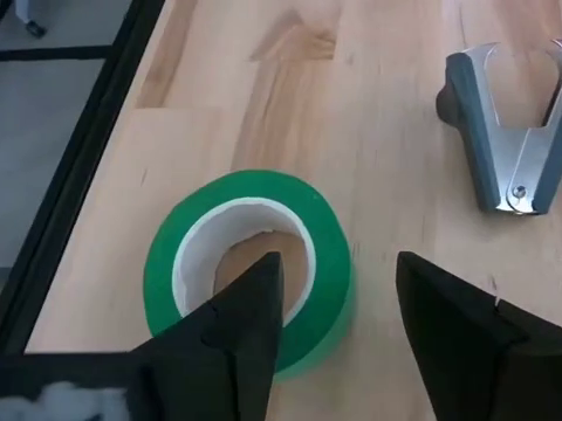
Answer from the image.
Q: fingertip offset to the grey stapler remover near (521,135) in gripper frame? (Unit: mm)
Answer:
About 52 mm right, 37 mm up and 18 mm forward.
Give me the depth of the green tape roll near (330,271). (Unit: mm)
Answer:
98 mm, roughly.
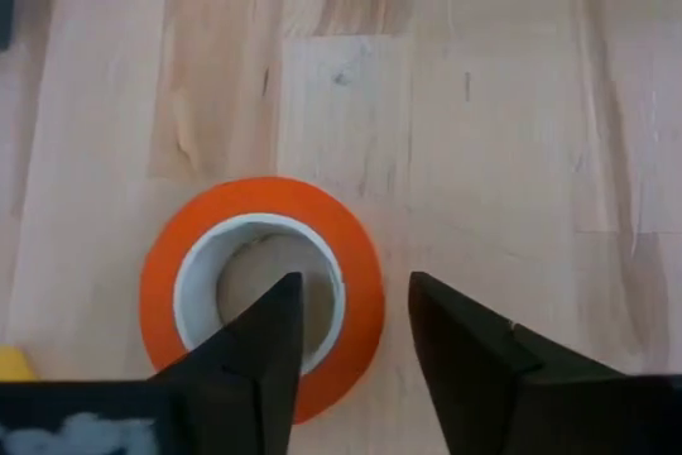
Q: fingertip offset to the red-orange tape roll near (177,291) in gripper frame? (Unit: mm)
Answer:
About 45 mm left, 9 mm up and 13 mm back.
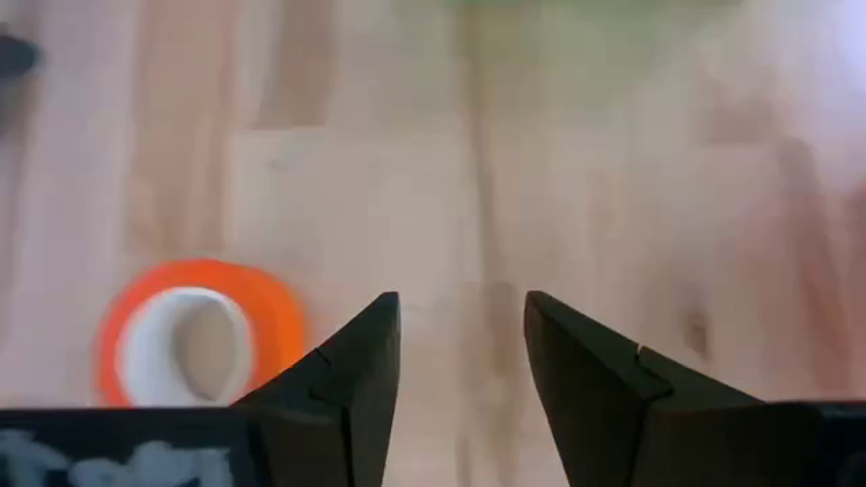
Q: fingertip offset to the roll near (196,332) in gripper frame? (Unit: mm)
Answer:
About 98 mm left, 33 mm down and 46 mm forward.
